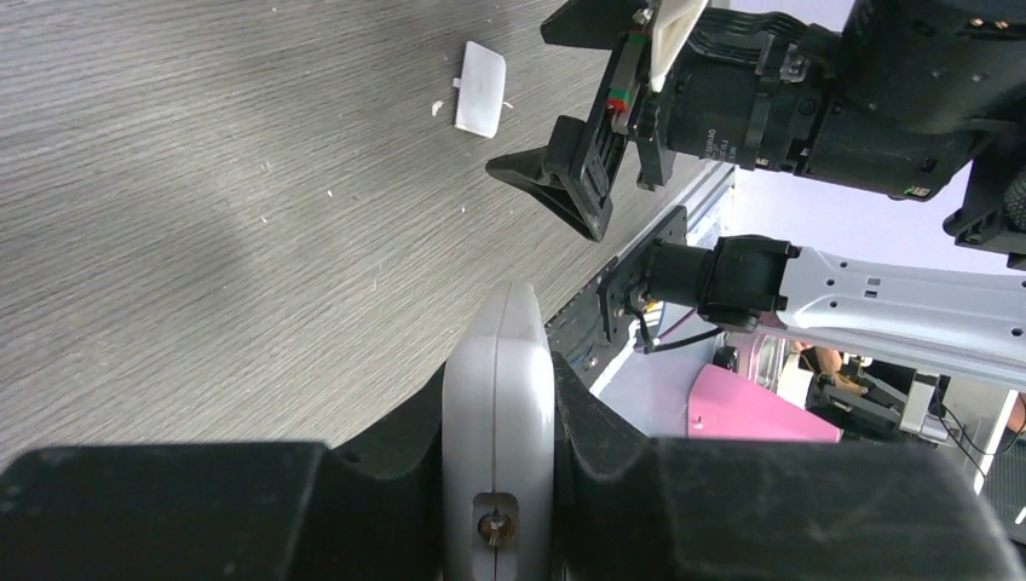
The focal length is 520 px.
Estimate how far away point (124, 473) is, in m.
0.03
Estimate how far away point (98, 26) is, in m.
0.17
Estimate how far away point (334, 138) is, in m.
0.24
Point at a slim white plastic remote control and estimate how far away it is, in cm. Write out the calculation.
Location: (499, 351)
Opposite edges: (443, 430), (553, 430)
Span in pixels = 553 - 443 = 110 px
Actual span ~ 1.6 cm
Depth = focal length * actual span / span in pixels = 520 * 1.6 / 110 = 7.6 cm
